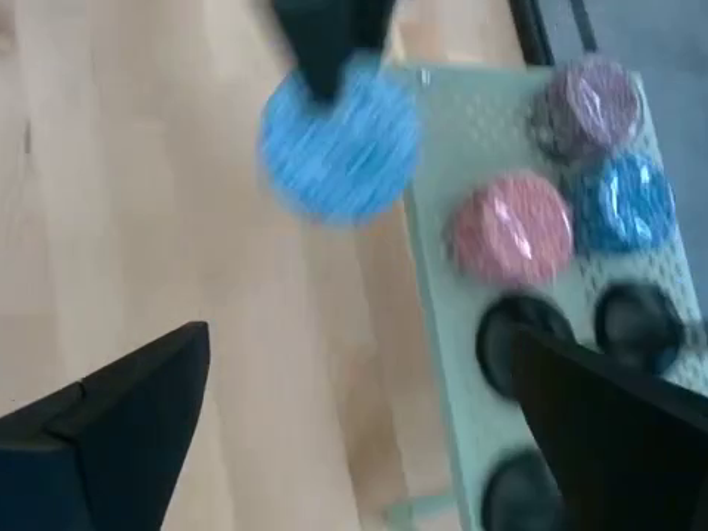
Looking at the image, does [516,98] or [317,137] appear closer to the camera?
[317,137]

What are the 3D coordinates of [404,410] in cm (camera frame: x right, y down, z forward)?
(4.2, 12.3, 40.9)

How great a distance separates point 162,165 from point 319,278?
152mm

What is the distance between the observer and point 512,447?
0.28m

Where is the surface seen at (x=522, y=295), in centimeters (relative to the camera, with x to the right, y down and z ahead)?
(10.0, 1.8, 29.4)

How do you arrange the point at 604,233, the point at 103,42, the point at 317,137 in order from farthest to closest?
the point at 103,42, the point at 604,233, the point at 317,137

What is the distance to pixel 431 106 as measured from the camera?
0.980 feet

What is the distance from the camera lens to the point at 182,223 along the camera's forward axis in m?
0.36

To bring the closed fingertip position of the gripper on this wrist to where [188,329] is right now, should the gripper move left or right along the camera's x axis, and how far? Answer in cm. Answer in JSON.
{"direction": "left", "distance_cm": 3.7}

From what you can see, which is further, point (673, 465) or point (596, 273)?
point (596, 273)

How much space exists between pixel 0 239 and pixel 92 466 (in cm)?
33.0

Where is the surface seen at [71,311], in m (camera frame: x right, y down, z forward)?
(-0.198, 0.033, 0.321)

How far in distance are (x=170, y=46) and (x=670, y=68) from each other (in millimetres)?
2268

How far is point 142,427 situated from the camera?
0.240 feet

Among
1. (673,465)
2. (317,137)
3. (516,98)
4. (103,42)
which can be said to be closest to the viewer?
(673,465)

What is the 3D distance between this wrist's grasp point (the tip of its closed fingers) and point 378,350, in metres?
0.30

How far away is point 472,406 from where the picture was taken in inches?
10.90

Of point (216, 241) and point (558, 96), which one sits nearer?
point (558, 96)

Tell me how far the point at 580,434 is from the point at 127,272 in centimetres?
32.8

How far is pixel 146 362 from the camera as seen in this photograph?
80 mm

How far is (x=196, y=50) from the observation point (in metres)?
0.39

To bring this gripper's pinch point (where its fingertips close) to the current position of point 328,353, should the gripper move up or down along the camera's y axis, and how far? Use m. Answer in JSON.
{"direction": "down", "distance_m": 0.053}

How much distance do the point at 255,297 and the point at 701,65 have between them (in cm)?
246.4

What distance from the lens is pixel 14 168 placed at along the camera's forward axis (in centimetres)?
32.0

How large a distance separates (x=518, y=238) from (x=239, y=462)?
252mm

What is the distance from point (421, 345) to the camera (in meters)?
0.42

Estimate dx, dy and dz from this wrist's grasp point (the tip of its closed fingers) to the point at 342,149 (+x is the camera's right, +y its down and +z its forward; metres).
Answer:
(-0.007, -0.063, 0.077)
